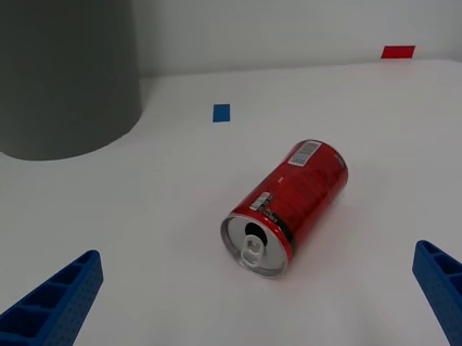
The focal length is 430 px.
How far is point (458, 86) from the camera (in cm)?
51.9
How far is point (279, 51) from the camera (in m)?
0.56
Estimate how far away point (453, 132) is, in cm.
43.6
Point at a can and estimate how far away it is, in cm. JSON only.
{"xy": [268, 229], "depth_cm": 26.8}
